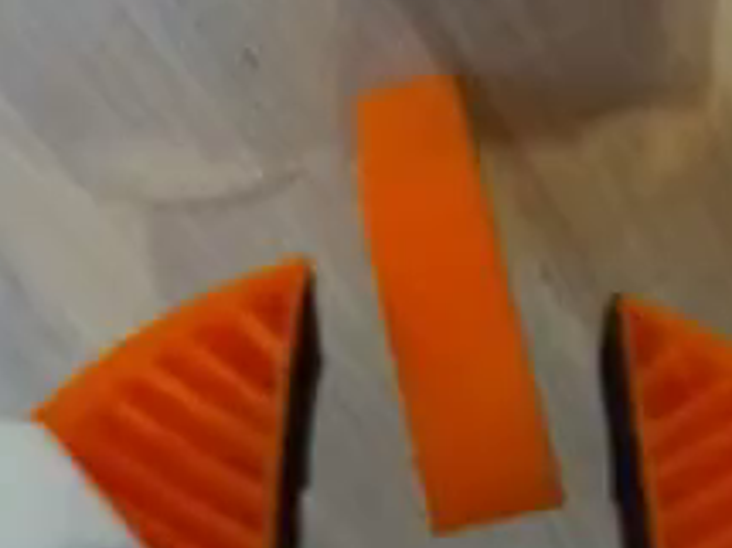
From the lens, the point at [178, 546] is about 6.1 in away.
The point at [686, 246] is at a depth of 10.1 in.
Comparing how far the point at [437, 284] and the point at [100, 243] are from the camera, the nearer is the point at [437, 284].
